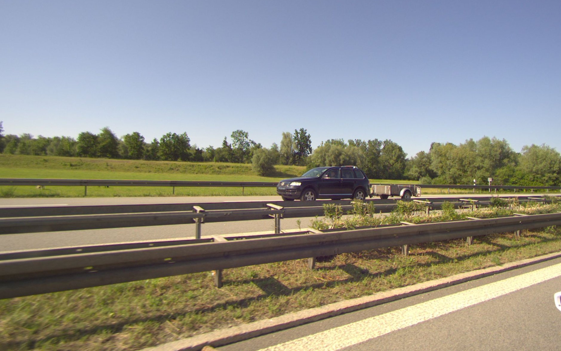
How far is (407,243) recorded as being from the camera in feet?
18.0

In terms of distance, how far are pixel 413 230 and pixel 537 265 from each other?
2.40 meters

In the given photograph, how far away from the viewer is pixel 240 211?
459cm

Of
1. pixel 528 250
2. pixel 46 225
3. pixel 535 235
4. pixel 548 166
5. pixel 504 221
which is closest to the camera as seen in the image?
pixel 46 225

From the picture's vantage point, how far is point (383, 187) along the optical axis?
1457 cm

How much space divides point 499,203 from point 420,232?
4886mm

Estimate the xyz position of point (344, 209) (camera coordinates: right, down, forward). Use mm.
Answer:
(1149, 578, 5209)

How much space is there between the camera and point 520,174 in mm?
76905

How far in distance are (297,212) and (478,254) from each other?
3340 mm

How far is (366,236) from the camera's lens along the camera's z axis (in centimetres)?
431

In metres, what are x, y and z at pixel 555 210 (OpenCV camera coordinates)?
(6.85, 0.84, 7.23)

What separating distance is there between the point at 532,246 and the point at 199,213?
6.63 metres

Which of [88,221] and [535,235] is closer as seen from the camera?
[88,221]

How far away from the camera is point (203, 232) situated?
6.01m

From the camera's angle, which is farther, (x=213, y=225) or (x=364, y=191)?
(x=364, y=191)

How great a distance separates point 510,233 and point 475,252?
8.08 feet

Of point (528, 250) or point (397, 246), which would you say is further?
point (528, 250)

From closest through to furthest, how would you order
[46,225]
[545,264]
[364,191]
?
[46,225], [545,264], [364,191]

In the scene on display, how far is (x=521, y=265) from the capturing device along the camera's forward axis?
5043 mm

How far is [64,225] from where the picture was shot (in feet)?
12.9

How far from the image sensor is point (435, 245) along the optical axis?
5.63 meters

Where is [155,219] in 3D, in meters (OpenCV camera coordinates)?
(-1.87, 0.63, 4.43)

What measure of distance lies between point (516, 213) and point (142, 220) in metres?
7.41
